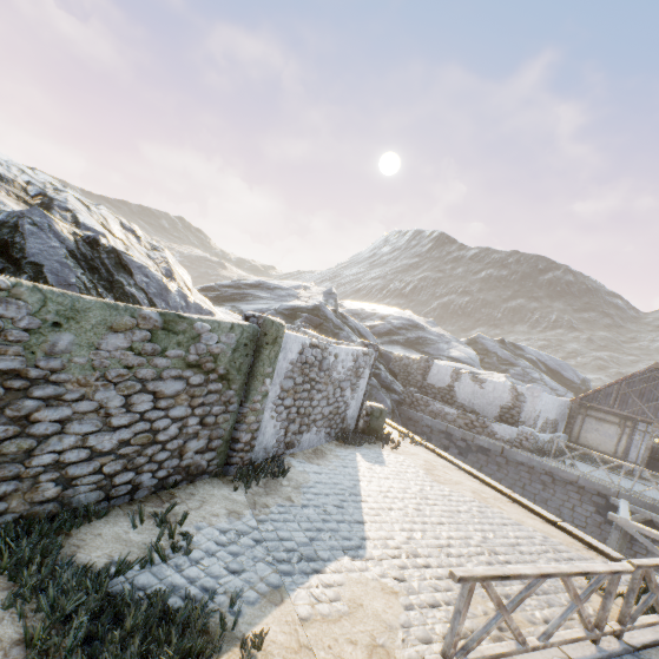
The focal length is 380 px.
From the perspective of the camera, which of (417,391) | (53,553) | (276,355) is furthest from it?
(417,391)

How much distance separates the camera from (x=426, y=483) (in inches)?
392

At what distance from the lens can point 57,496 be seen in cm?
455

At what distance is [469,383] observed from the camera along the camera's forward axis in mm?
21219

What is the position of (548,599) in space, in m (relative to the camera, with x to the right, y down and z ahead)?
(3.57, 4.42, 6.03)

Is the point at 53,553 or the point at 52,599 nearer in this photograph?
the point at 52,599

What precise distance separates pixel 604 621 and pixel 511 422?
51.1 ft

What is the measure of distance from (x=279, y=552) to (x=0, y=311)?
180 inches

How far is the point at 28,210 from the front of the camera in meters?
7.05

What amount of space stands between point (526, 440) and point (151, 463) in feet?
58.3

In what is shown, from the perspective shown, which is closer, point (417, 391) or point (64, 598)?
point (64, 598)

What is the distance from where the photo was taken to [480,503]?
31.4 feet

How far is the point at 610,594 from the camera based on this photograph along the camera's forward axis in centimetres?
513

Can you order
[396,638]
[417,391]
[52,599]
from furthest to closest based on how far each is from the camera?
[417,391] > [396,638] > [52,599]

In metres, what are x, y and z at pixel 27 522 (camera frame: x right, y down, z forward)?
(-3.61, 2.32, 4.28)

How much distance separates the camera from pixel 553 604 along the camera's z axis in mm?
5928

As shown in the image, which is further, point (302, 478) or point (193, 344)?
point (302, 478)

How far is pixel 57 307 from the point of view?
164 inches

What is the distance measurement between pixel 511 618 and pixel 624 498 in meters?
15.5

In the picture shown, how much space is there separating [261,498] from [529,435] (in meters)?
15.9

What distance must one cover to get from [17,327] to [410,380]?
21639 millimetres

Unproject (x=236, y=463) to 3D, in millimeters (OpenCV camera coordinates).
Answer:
(-1861, 2703, 7336)

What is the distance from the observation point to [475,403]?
20.8 meters
